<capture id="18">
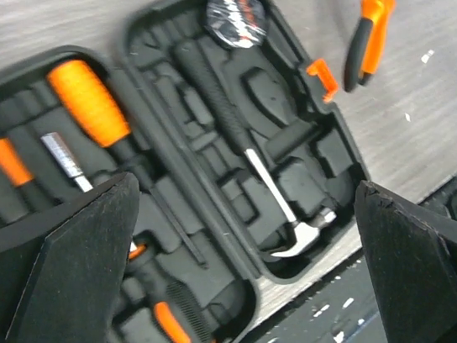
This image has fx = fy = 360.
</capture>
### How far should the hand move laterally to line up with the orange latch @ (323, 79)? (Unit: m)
0.074 m right

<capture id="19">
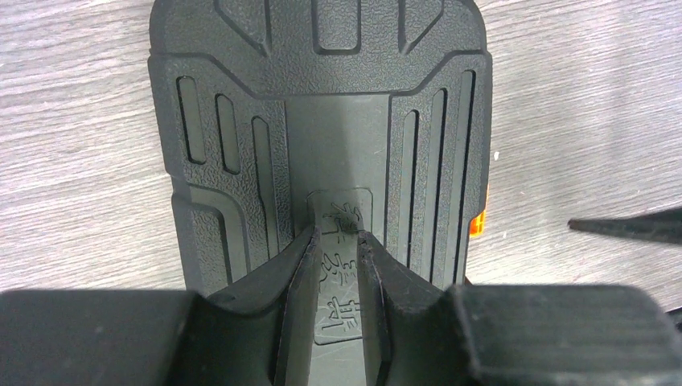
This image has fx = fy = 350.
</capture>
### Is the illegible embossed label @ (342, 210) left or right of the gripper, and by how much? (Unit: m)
0.004 m right

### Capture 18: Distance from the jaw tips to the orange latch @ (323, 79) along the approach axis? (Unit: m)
0.201 m

